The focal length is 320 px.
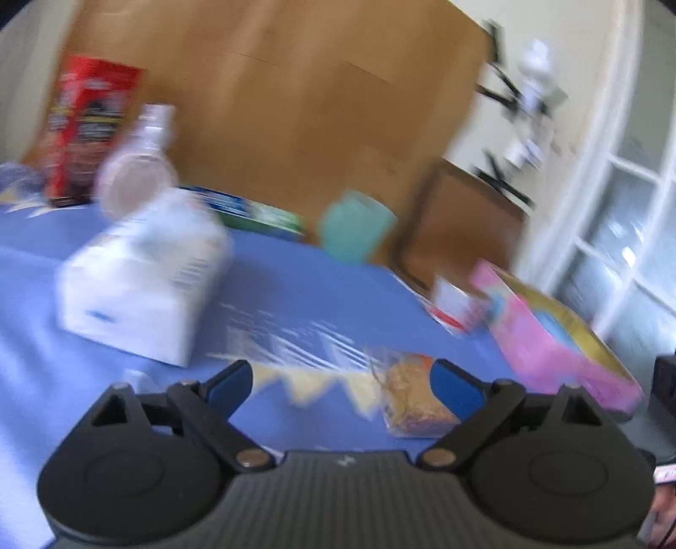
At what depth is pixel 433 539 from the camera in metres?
0.036

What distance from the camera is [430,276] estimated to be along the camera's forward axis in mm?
608

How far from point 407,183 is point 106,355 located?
52.8 cm

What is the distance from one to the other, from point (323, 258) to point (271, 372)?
0.872ft

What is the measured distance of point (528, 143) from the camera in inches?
19.97

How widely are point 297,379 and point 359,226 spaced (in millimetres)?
296

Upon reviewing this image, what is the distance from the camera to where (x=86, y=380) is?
11.6cm

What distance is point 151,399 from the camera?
7.9 centimetres

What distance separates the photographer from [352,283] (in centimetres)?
39.7

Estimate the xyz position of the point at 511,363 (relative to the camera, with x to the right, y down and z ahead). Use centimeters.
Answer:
(21.1, 9.4, 35.0)

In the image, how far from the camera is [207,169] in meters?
0.428

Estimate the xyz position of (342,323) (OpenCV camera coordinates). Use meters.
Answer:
(-0.003, 0.031, 0.291)

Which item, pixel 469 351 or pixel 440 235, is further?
pixel 440 235

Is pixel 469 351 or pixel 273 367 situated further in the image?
pixel 469 351

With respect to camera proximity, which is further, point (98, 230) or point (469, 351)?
point (469, 351)

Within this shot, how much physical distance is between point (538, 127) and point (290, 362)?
65.9 cm

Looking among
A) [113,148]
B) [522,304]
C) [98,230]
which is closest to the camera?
[98,230]

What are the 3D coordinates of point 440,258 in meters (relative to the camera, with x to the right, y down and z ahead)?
(0.187, -0.062, 0.599)

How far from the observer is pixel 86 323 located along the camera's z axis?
130 millimetres

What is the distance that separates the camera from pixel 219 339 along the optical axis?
198mm

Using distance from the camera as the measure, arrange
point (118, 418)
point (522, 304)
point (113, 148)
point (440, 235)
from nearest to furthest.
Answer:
1. point (118, 418)
2. point (113, 148)
3. point (522, 304)
4. point (440, 235)

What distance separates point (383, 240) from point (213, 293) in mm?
384

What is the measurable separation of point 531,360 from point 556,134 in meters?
0.626
